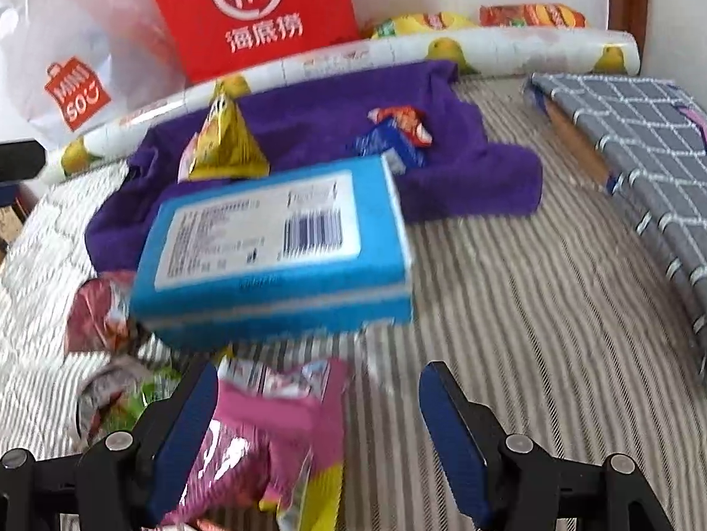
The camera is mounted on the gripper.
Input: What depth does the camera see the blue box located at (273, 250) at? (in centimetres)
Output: about 19.1 centimetres
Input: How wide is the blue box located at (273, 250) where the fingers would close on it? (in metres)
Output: about 0.097 metres
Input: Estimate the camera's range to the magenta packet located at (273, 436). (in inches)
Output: about 5.3 inches
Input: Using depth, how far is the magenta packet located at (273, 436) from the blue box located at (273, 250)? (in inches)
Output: about 3.6 inches
